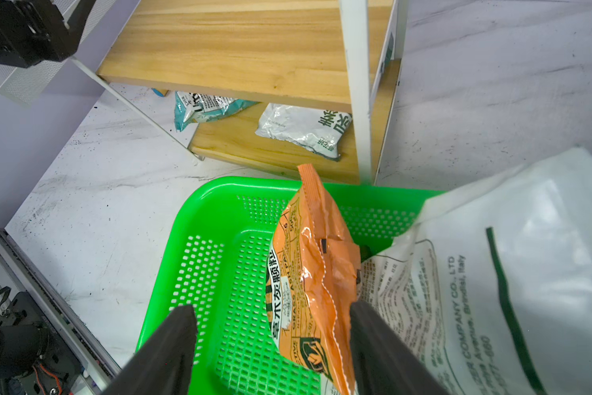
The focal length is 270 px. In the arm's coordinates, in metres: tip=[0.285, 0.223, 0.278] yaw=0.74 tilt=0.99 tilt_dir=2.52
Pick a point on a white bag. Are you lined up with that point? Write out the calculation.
White bag: pixel (511, 287)
Where the gripper would land if lowered straight down: (314, 319)
Offset right in the picture ≈ 0.084 m
Offset up in the picture ≈ 0.010 m
Picture right, in the arm's axes = (cos(yaw), sin(yaw)) = (cos(0.74), sin(0.74)) = (0.738, 0.674)
Picture up, in the arm's axes = (-sin(yaw), cos(yaw)) = (-0.674, 0.738)
Move = offset right × picture right + offset up × picture up = 0.084 × (0.738, 0.674) + 0.010 × (-0.674, 0.738) = (0.055, 0.064) m
Target = tip + move = (0.285, 0.223) + (0.055, 0.064) = (0.340, 0.287) m
Distance to move = √(0.055² + 0.064²) = 0.084 m
Lined up (within 0.02 m)? 0.084 ≥ 0.02, so no
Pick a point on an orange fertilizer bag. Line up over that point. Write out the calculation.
Orange fertilizer bag: pixel (313, 256)
Where the gripper would land if lowered straight down: (314, 319)
Offset right in the picture ≈ 0.003 m
Offset up in the picture ≈ 0.038 m
Picture right, in the arm's axes = (cos(yaw), sin(yaw)) = (cos(0.74), sin(0.74)) = (0.738, 0.674)
Picture up, in the arm's axes = (-sin(yaw), cos(yaw)) = (-0.674, 0.738)
Move = offset right × picture right + offset up × picture up = 0.003 × (0.738, 0.674) + 0.038 × (-0.674, 0.738) = (-0.023, 0.030) m
Target = tip + move = (0.285, 0.223) + (-0.023, 0.030) = (0.262, 0.253) m
Distance to move = √((-0.023)² + 0.030²) = 0.038 m
Already lined up (within 0.02 m)? 0.038 ≥ 0.02, so no
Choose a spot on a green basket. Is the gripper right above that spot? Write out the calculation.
Green basket: pixel (210, 276)
Where the gripper would land if lowered straight down: (314, 319)
Offset right in the picture ≈ -0.152 m
Offset up in the picture ≈ 0.047 m
Picture right, in the arm's axes = (cos(yaw), sin(yaw)) = (cos(0.74), sin(0.74)) = (0.738, 0.674)
Picture up, in the arm's axes = (-sin(yaw), cos(yaw)) = (-0.674, 0.738)
Move = offset right × picture right + offset up × picture up = -0.152 × (0.738, 0.674) + 0.047 × (-0.674, 0.738) = (-0.144, -0.068) m
Target = tip + move = (0.285, 0.223) + (-0.144, -0.068) = (0.141, 0.155) m
Distance to move = √((-0.144)² + (-0.068)²) = 0.159 m
Lined up (within 0.02 m)? 0.159 ≥ 0.02, so no
